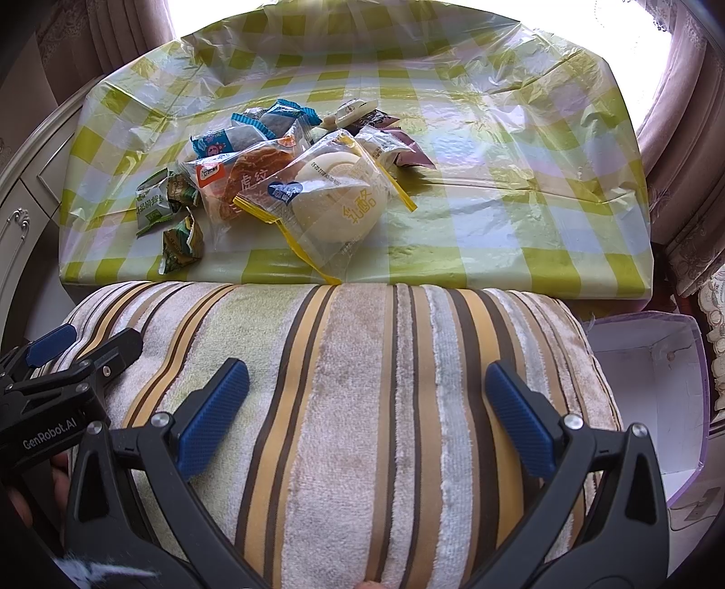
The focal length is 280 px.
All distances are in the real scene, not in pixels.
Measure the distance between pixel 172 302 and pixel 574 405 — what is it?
22.8cm

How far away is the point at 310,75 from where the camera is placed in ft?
1.399

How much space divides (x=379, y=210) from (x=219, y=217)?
0.135 meters

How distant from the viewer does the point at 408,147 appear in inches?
9.03

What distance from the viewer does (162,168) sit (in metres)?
0.300

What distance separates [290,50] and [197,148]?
450 millimetres

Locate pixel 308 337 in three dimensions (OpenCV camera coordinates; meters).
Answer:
(-0.026, 0.024, 0.120)

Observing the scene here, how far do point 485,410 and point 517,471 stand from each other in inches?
1.17

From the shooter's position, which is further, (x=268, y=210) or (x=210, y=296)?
(x=268, y=210)

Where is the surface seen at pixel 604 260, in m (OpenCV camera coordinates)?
(0.237, -0.022, 0.203)

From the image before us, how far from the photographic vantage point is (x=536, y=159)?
0.898 ft

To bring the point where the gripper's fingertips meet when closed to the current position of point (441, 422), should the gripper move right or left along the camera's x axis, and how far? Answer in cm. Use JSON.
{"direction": "right", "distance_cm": 2.6}

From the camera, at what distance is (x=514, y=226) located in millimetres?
222

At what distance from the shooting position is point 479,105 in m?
0.344

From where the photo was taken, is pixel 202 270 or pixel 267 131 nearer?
pixel 202 270

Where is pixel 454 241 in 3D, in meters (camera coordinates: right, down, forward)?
(0.070, -0.033, 0.215)

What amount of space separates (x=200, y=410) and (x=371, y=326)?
0.081 m

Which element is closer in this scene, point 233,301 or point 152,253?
point 233,301

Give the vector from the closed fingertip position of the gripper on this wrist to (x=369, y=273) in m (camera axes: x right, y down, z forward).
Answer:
(0.001, -0.043, 0.071)

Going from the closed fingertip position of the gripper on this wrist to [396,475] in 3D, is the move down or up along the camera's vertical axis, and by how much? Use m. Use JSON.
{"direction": "down", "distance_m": 0.028}

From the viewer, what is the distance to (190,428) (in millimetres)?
60

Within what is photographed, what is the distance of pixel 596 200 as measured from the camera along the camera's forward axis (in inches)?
9.63

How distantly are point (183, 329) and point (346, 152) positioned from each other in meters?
0.161

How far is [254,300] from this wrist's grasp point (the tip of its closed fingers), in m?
0.070

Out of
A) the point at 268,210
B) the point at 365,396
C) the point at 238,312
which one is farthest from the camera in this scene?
the point at 268,210

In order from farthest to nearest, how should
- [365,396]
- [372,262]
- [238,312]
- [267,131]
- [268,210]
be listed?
[267,131], [372,262], [268,210], [238,312], [365,396]

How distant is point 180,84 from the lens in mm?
376
